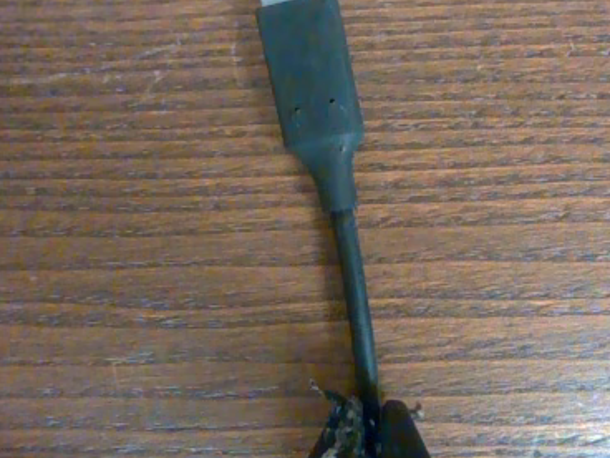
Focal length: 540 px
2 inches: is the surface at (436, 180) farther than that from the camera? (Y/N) Y
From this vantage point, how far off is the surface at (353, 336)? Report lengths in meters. Its depth is about 0.096 meters.
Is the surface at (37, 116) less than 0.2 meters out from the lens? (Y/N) Y
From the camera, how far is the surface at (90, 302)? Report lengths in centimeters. About 10.5 centimeters.
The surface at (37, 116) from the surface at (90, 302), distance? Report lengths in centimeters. Roughly 3.5 centimeters.
